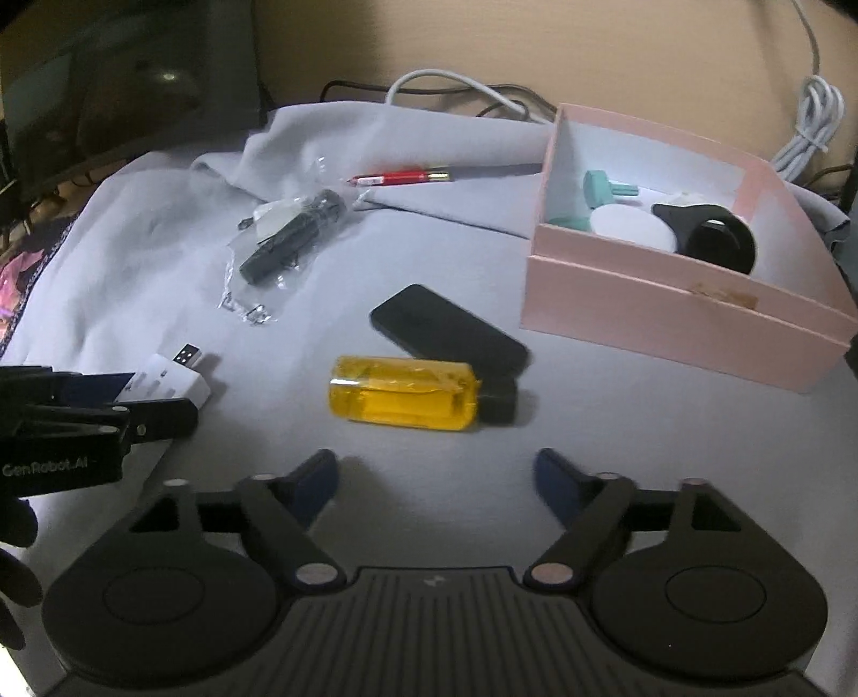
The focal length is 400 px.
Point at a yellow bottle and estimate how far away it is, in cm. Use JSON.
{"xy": [402, 400], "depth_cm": 16.3}
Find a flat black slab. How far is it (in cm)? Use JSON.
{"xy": [448, 334], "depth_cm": 20.7}
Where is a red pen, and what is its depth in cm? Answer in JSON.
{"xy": [402, 177], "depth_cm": 30.1}
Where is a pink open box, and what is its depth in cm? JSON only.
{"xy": [670, 317], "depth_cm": 16.9}
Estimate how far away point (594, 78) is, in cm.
28.3
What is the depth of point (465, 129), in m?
0.293
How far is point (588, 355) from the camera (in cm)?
19.6
